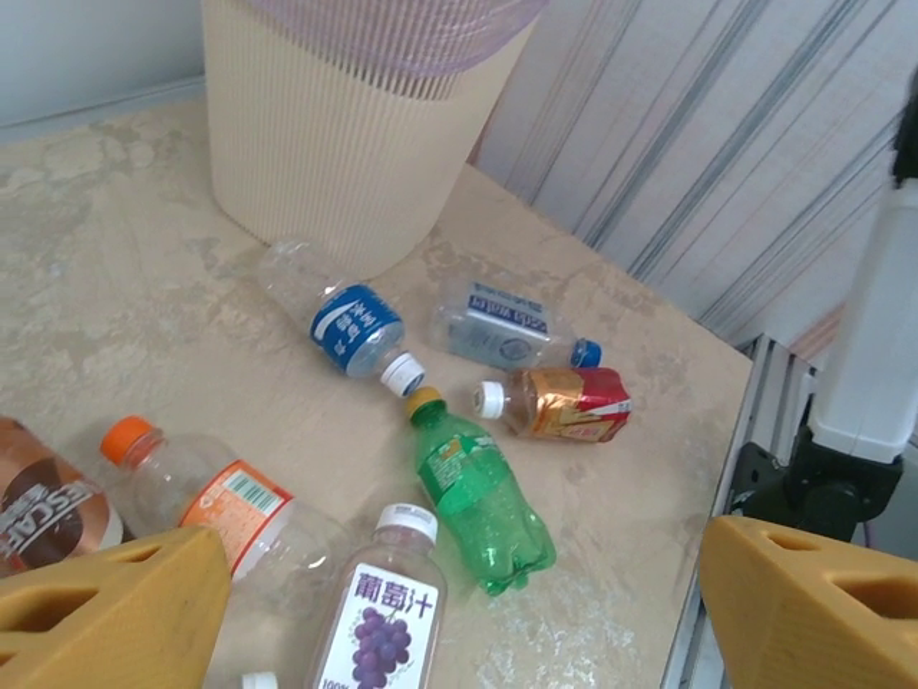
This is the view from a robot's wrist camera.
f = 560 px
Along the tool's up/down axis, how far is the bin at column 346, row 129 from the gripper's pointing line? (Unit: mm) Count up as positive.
+31
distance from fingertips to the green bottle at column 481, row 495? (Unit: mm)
294
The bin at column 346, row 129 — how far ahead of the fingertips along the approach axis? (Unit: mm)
369
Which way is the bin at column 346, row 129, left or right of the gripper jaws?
left
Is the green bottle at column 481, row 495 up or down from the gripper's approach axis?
down
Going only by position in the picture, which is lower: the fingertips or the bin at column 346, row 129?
the fingertips
